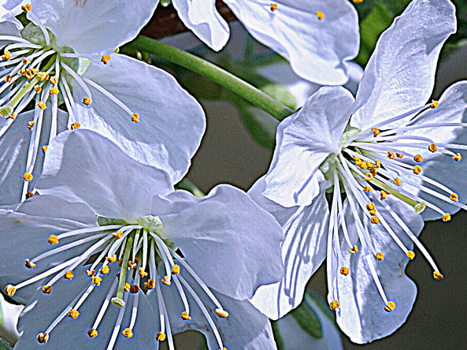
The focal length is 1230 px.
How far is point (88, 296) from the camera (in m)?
0.100
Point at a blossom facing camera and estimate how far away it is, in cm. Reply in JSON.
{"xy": [379, 174], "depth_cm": 10.7}
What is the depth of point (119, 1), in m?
0.090
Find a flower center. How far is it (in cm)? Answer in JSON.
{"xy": [123, 281], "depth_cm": 9.7}
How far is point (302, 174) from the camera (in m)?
0.096
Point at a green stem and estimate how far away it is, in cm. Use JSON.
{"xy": [213, 74], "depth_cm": 9.7}
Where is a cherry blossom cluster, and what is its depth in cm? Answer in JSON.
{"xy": [130, 127], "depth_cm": 9.4}
